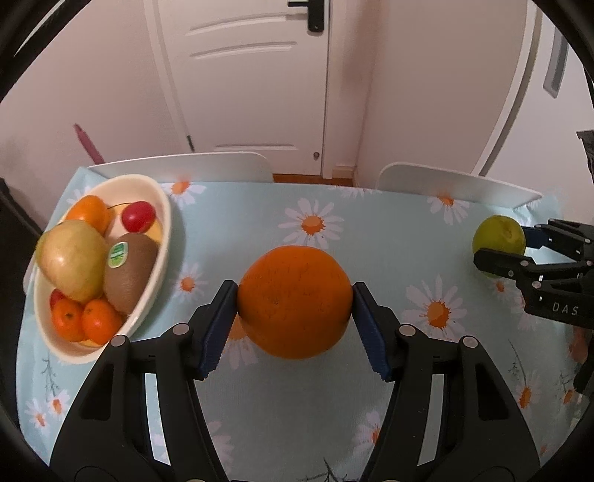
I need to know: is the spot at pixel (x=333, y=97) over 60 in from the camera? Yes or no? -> no
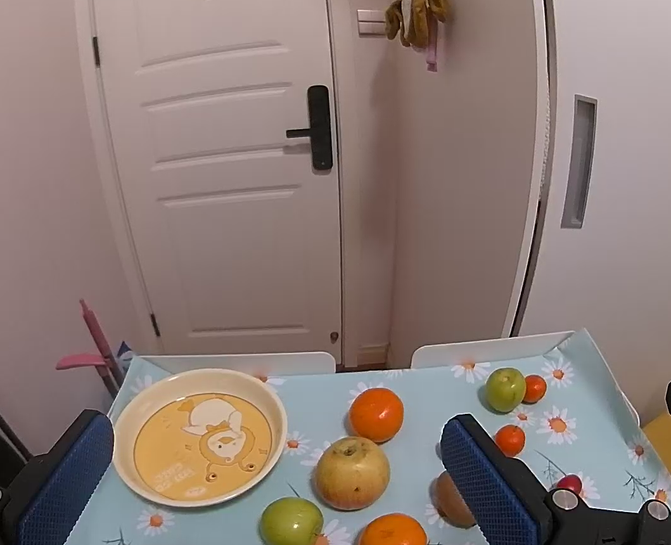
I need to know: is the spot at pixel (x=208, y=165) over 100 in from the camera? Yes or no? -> no
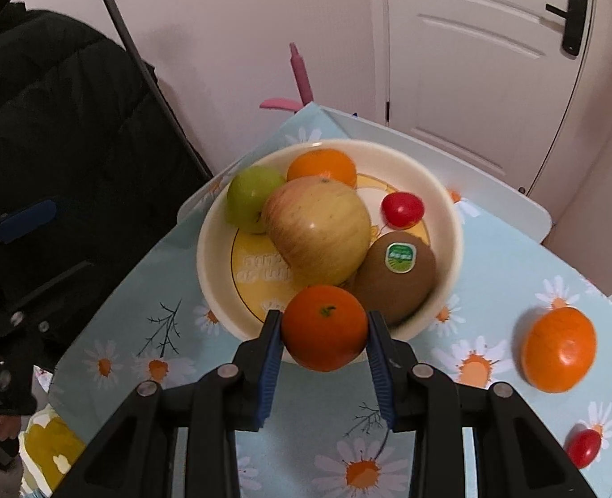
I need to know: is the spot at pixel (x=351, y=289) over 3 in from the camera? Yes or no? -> yes
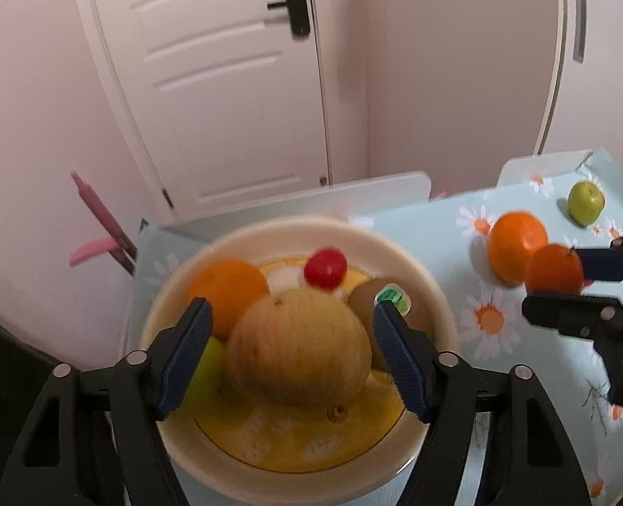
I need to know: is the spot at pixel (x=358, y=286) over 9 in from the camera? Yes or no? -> no
